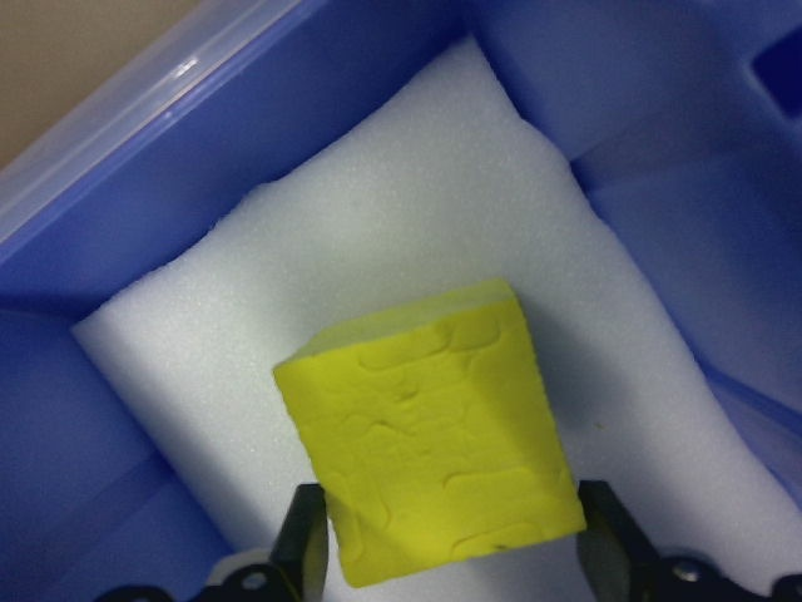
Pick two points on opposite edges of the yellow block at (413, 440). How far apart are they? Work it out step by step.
Actual span ≈ 5.7 cm
Edge pixels: (315, 470), (546, 401)
Span in pixels = sqrt((546 - 315)^2 + (470 - 401)^2) = 241 px
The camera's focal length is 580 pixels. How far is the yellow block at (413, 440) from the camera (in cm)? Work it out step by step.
Depth = focal length * actual span / span in pixels = 580 * 5.7 / 241 = 13.7 cm
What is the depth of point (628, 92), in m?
0.113
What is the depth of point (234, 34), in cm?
15.0
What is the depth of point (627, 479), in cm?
19.1
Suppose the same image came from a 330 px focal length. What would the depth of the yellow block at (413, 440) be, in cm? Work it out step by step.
Depth = focal length * actual span / span in pixels = 330 * 5.7 / 241 = 7.8 cm
